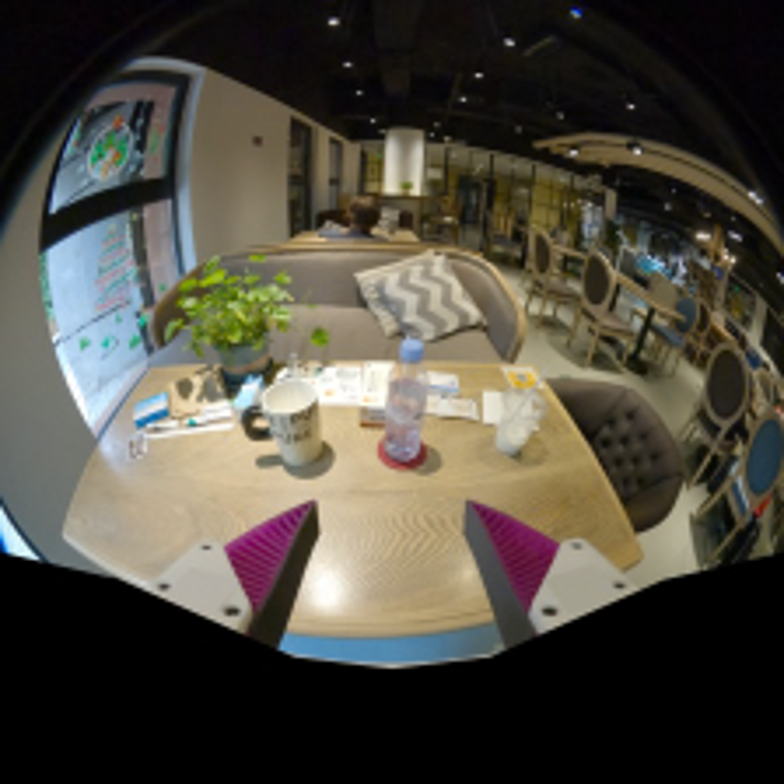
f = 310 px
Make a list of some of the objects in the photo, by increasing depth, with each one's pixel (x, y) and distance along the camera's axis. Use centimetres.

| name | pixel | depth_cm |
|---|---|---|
| clear plastic bottle | [407, 386] | 43.6 |
| white mug | [288, 407] | 50.0 |
| blue tissue pack | [148, 411] | 53.5 |
| green potted plant | [236, 316] | 56.3 |
| blue tissue pack | [246, 397] | 59.1 |
| white paper sheet | [491, 400] | 68.2 |
| gray tufted chair | [638, 453] | 72.2 |
| chevron pillow | [428, 299] | 134.2 |
| gray sofa | [323, 288] | 154.1 |
| round back chair | [596, 278] | 194.1 |
| round back chair | [540, 246] | 253.5 |

